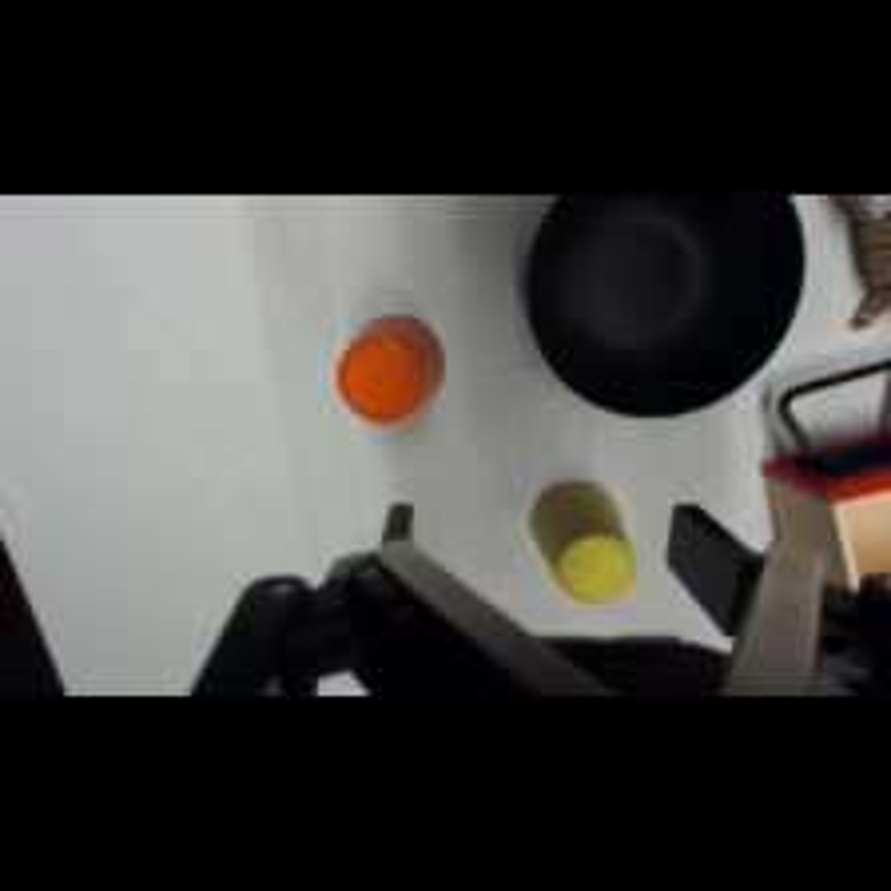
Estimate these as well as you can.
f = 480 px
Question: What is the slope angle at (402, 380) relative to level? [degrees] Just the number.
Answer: 4

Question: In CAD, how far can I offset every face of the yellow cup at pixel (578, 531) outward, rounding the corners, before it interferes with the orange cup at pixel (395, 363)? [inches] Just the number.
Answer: 5

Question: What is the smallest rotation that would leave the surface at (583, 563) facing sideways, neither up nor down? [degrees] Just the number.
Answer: 89

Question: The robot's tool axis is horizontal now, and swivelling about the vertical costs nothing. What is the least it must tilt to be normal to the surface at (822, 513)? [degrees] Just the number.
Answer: 0

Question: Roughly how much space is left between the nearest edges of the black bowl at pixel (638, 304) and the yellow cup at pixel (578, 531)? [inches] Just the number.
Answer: 3

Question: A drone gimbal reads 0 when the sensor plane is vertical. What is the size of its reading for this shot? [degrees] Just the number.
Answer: 73

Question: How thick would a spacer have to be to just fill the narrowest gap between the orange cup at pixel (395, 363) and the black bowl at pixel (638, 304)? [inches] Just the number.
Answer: 3

